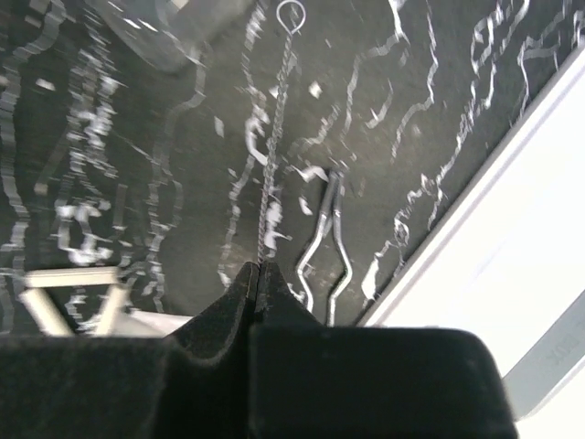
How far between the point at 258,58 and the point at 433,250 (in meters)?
0.153

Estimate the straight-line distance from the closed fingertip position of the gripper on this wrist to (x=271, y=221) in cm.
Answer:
9.7

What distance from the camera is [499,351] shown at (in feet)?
0.822

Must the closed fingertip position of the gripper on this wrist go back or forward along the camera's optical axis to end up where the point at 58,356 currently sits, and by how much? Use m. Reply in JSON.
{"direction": "back", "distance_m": 0.117}

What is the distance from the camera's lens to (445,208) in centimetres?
24.6

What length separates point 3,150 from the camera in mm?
229

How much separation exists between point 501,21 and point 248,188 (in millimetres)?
171

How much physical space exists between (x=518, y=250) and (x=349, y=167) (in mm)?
112

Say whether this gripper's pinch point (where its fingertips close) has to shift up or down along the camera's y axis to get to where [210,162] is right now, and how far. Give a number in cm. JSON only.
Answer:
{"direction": "up", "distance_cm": 5.3}

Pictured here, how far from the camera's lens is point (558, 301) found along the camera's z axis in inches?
9.62

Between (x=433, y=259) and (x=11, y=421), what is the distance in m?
0.237

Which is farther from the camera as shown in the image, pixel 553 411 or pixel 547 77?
pixel 553 411

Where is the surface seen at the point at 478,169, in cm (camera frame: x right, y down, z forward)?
(11.2, -3.0, 24.2)

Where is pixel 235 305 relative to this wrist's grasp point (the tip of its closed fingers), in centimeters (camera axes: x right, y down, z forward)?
(-0.2, 0.2, -5.1)

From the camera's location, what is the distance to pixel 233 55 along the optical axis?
0.731 feet

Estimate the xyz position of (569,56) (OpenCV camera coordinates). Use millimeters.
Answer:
(157, -93, 229)

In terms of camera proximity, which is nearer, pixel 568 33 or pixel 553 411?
pixel 568 33

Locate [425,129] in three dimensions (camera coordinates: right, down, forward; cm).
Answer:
(7.8, -5.3, 23.5)

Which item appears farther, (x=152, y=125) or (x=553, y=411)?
(x=553, y=411)

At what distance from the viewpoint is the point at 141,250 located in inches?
9.63

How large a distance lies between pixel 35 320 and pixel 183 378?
26.5cm

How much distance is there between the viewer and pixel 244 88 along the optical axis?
0.744 ft

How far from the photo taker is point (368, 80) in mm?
228

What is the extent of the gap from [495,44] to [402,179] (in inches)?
3.56

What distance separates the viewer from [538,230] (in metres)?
0.236
